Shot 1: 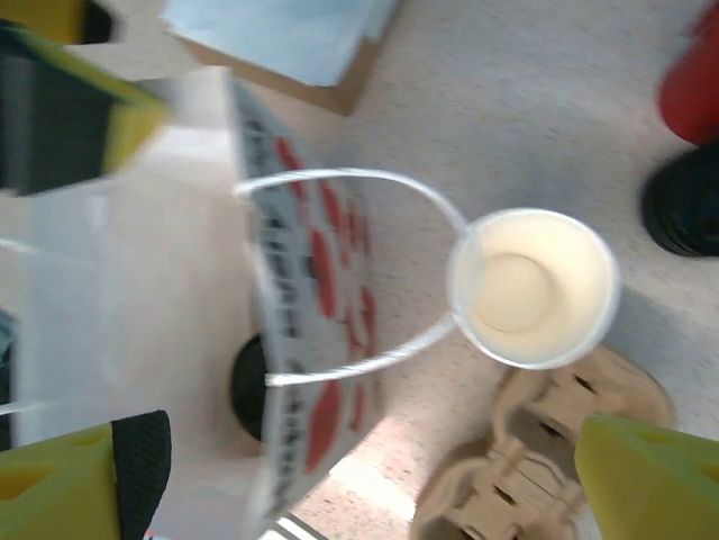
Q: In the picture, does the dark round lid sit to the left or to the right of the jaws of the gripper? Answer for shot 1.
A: left
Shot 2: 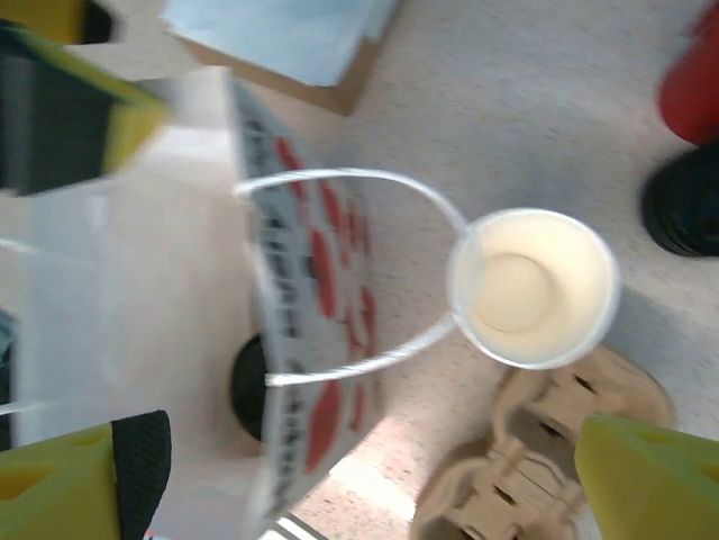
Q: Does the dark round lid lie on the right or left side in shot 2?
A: left
